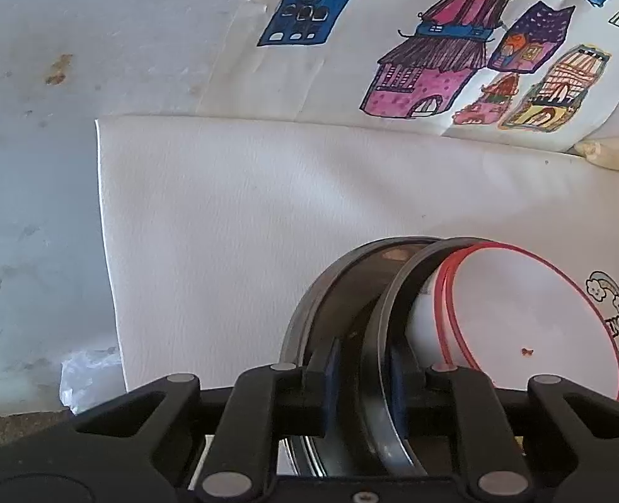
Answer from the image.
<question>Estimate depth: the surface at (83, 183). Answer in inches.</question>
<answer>I'd estimate 10.5in.</answer>
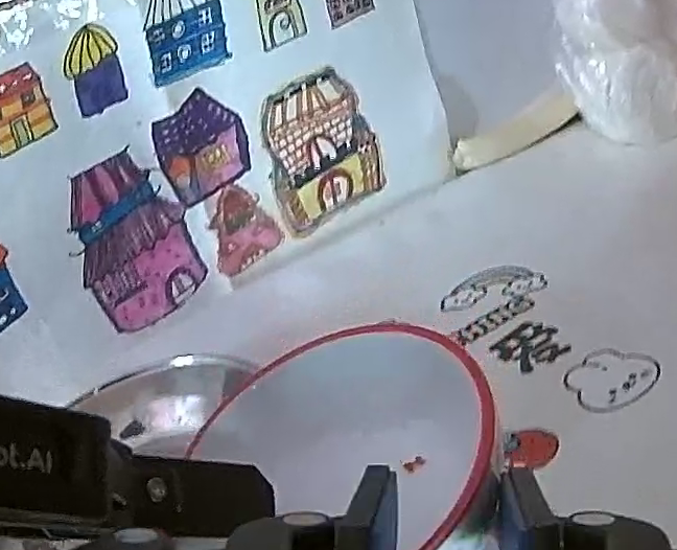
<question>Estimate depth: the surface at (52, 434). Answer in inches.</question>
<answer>I'd estimate 4.5in.</answer>
